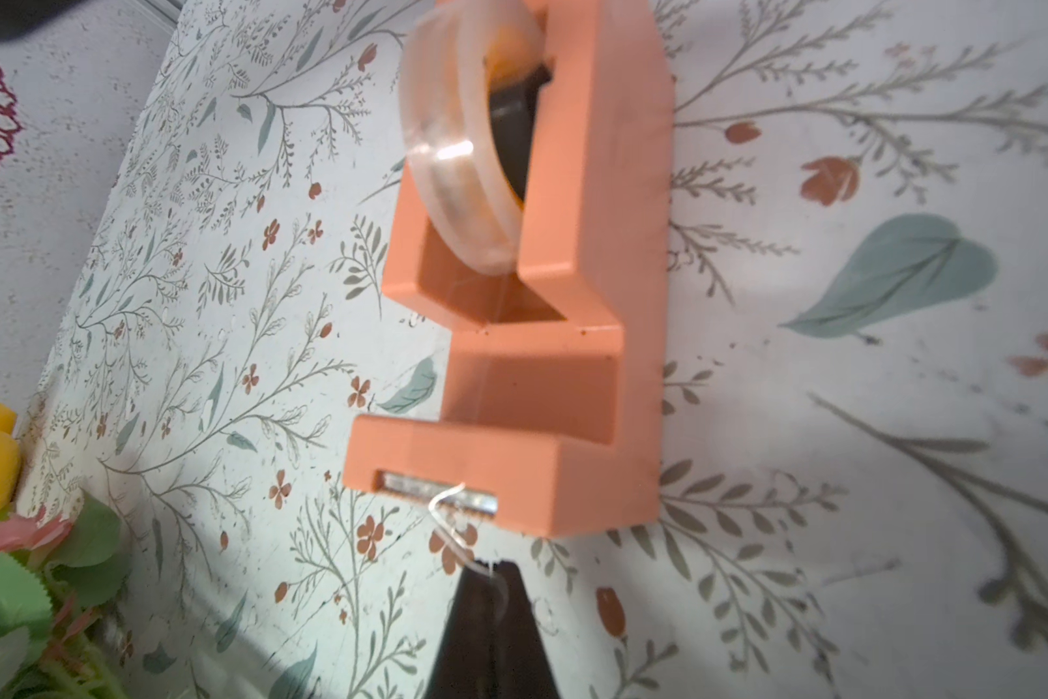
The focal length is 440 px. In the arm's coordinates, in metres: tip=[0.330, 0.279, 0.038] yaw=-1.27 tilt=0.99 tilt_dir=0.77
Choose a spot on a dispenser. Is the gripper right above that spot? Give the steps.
Dispenser: at (588, 295)
Where the gripper would land: (545, 580)
Error right in the picture ≈ 0.037 m
Error up in the picture ≈ 0.045 m
Picture right, in the arm's axes = (cos(yaw), sin(yaw)) = (cos(-1.27), sin(-1.27)) = (0.296, -0.955)
Picture up, in the arm's axes = (-sin(yaw), cos(yaw)) = (0.955, 0.296)
Move = error right * picture right + error up * picture up = 0.037 * (0.296, -0.955) + 0.045 * (0.955, 0.296) = (0.054, -0.022) m
Goal = tip + move = (0.330, 0.279) + (0.054, -0.022) = (0.384, 0.257) m
Distance to move = sqrt(0.054^2 + (-0.022)^2) = 0.058 m
Lined up (within 0.02 m)? 0.058 >= 0.02, so no
